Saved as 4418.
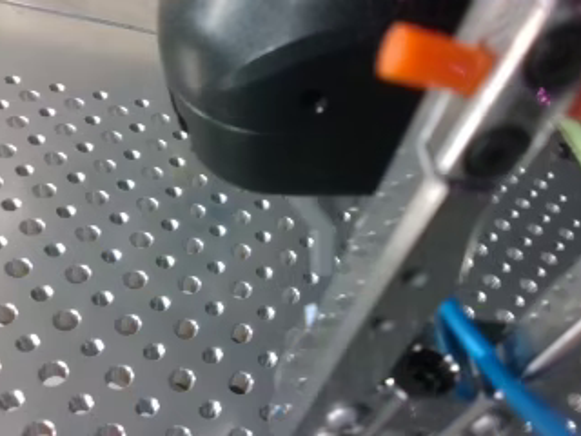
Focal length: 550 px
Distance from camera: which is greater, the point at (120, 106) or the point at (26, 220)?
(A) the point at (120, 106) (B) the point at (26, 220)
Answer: A
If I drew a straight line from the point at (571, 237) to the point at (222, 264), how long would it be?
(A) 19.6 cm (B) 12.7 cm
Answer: A
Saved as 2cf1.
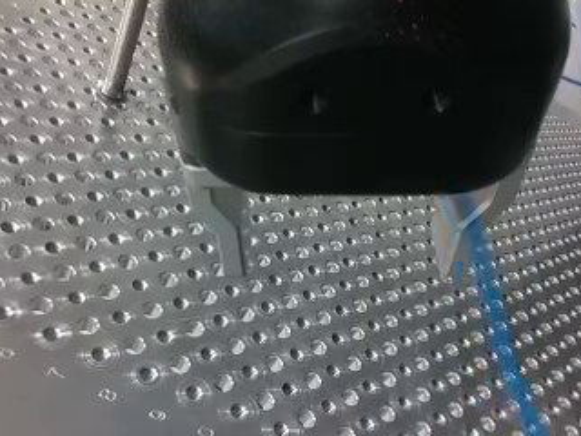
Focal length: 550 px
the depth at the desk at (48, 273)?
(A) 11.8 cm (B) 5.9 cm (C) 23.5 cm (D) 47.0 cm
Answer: C
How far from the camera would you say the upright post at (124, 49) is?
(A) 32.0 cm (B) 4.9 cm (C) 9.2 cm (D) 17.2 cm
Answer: A
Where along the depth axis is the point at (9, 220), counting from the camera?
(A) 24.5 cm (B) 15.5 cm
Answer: A
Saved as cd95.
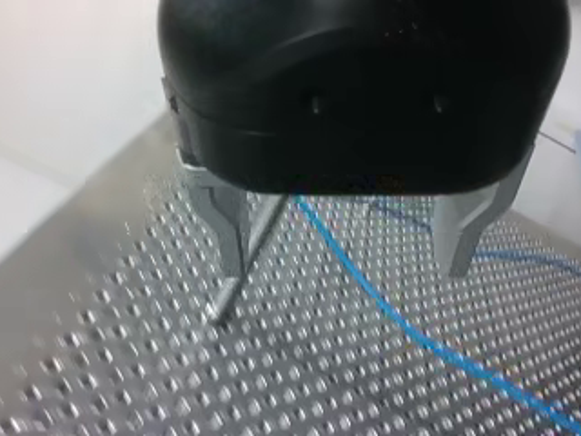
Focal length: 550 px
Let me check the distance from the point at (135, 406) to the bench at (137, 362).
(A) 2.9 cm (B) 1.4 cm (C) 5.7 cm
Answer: A
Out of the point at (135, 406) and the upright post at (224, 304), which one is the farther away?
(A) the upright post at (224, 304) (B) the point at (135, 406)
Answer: A
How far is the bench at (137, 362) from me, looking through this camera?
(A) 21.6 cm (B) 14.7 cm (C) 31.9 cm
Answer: C
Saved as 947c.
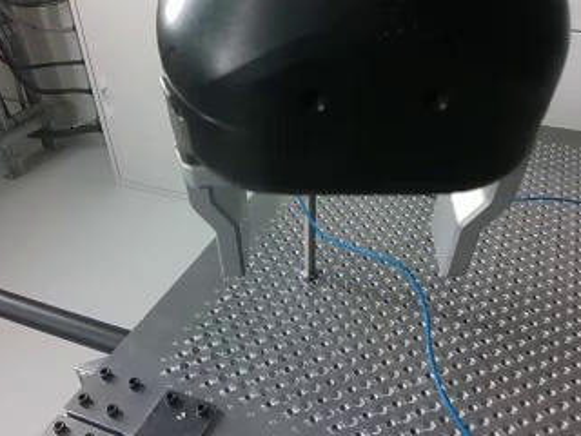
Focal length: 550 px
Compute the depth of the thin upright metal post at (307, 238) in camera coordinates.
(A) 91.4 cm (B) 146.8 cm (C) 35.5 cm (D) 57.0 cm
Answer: D
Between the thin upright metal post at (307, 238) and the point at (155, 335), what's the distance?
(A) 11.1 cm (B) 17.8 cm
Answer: B
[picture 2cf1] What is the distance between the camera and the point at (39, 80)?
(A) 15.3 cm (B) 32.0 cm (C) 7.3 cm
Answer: B
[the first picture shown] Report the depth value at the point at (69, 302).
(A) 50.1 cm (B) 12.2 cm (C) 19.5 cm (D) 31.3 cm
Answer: C
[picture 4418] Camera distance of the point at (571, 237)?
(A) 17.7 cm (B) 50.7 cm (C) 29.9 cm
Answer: C
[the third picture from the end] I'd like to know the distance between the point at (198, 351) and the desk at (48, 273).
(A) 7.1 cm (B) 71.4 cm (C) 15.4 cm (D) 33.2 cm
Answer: A
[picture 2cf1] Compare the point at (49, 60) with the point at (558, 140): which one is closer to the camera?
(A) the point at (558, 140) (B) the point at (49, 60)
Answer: B
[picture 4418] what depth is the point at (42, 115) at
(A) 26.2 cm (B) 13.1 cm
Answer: A
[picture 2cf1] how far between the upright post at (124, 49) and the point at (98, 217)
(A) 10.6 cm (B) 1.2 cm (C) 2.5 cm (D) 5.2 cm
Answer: A
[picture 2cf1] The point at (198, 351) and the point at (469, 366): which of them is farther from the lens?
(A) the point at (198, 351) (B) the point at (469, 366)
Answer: B
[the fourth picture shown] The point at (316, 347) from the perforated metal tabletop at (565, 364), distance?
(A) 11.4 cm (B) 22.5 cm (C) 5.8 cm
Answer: B
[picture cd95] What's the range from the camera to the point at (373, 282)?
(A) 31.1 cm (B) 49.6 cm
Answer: B
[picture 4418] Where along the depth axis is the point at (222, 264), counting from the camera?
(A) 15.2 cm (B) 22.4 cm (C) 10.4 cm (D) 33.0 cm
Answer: B
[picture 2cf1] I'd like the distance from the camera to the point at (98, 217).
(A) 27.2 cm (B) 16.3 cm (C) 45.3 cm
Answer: A
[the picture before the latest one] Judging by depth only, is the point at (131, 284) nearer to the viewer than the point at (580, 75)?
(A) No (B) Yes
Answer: B
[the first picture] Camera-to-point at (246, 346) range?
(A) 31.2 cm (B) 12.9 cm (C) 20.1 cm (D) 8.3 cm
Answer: C
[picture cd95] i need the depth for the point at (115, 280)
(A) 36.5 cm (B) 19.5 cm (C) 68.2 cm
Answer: A
